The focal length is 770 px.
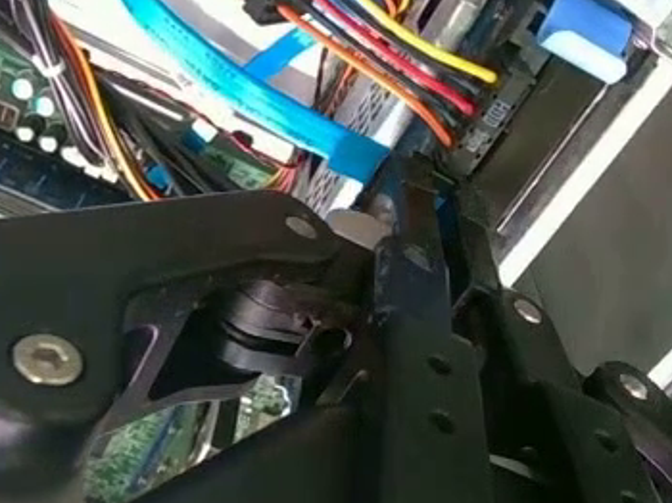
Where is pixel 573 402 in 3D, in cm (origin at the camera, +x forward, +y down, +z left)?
(9.7, 2.0, -3.1)

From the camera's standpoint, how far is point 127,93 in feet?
0.838

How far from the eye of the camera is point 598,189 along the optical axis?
27.2 centimetres

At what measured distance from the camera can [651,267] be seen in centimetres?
21.8

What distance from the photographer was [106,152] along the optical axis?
0.254 m

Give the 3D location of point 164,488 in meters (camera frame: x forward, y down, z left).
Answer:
(0.069, 0.021, 0.015)

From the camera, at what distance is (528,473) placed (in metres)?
0.092

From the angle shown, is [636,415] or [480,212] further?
[480,212]

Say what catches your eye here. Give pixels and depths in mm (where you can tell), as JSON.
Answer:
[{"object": "black plug", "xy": [479, 114], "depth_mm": 148}, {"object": "flat blue wire", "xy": [235, 81]}]

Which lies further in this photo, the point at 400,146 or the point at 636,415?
the point at 400,146

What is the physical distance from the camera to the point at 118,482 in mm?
419

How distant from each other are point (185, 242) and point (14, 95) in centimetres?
23.3

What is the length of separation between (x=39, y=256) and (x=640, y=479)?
7.2 centimetres

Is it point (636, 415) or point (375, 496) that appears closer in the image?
point (375, 496)

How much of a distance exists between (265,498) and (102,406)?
17 millimetres

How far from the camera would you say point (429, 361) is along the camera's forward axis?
0.297 feet

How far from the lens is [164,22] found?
15.9cm

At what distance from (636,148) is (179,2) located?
177mm
